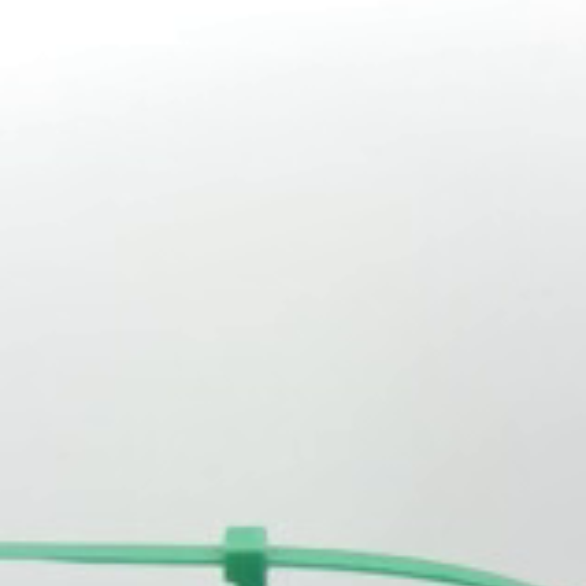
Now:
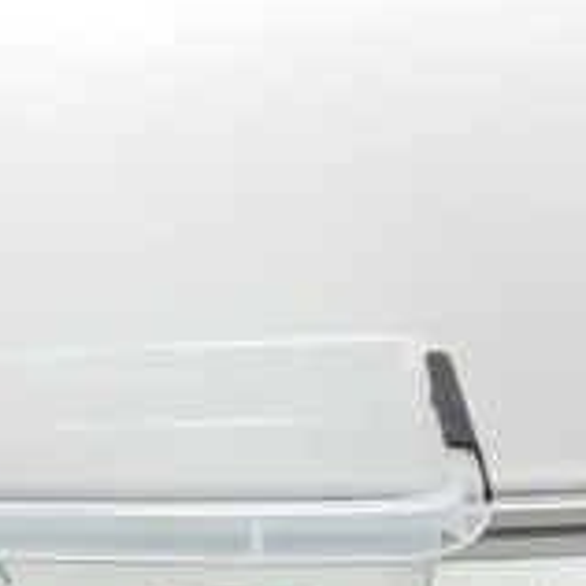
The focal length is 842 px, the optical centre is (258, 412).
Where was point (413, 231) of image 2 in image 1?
[423, 385]
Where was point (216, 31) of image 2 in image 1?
[150, 111]
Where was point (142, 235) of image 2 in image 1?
[57, 391]
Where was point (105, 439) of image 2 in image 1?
out of view
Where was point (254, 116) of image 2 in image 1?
[206, 236]
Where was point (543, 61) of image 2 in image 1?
out of view
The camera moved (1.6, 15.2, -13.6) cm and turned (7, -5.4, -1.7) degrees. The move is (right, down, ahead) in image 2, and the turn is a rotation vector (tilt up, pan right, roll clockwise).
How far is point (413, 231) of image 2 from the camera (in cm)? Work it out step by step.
In image 1: (423, 385)
Lens distortion: small
Without the rotation = (423, 385) rotated by (-7, 5.4, 1.7) degrees = (507, 495)
Disparity in y = 495 - 231 = 264 px
Pixels from centre = 495 - 412 = 83 px
Depth = (focal length * move down - pixels from centre * move ahead) / disparity = (842 * 15.2 - 83 * (-13.6)) / 264 = (12798.4 - (-1128.8)) / 264 = 13927.2 / 264 = 52.8 cm
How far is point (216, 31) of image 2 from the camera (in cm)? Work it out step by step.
In image 1: (150, 111)
Lens distortion: too large to triangulate
Depth by eye ~ 48.5 cm
